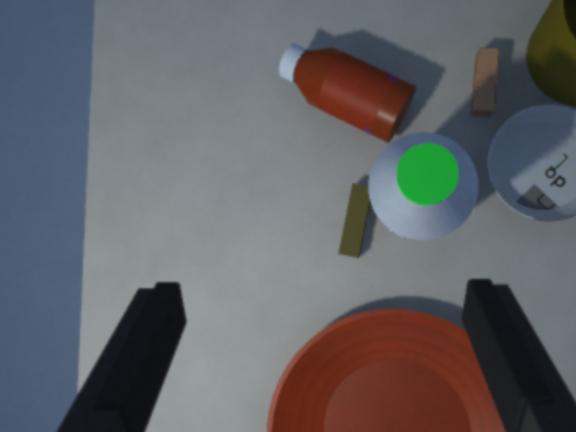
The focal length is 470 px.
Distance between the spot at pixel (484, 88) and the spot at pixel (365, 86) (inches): 3.9 inches
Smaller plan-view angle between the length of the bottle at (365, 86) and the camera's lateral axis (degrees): 28°
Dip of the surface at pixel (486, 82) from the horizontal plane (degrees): 2°
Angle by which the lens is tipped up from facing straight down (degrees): 14°
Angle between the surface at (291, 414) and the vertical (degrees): 65°
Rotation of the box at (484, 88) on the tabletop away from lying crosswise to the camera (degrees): 84°
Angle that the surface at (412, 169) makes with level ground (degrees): 0°
